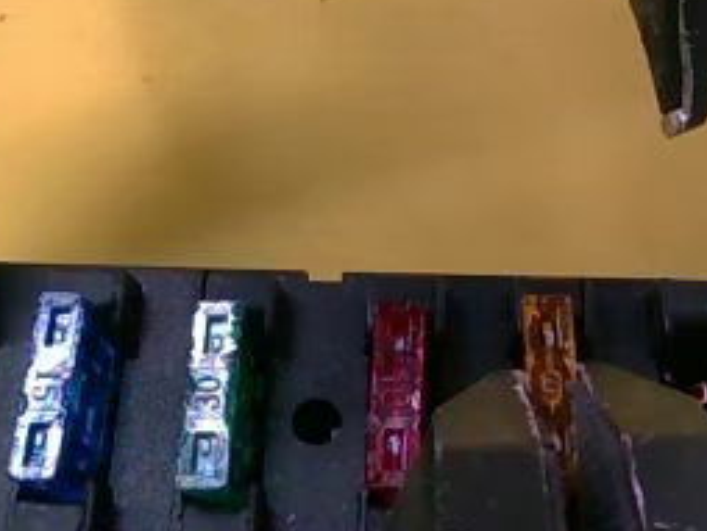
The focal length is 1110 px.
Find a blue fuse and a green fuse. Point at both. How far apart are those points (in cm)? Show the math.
Blue fuse: at (73, 368), depth: about 11.2 cm
Green fuse: at (215, 454), depth: about 10.8 cm
Gap across the image: about 1.7 cm
Depth gap = 11.2 - 10.8 = 0.4 cm
Distance = sqrt(gap across the image^2 + depth gap^2) = sqrt(1.7^2 + 0.4^2) = 1.7 cm
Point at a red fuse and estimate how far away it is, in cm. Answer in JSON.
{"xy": [402, 326], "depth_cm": 11.8}
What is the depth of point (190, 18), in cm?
16.8
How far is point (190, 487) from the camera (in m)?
0.11
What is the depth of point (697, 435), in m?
0.08
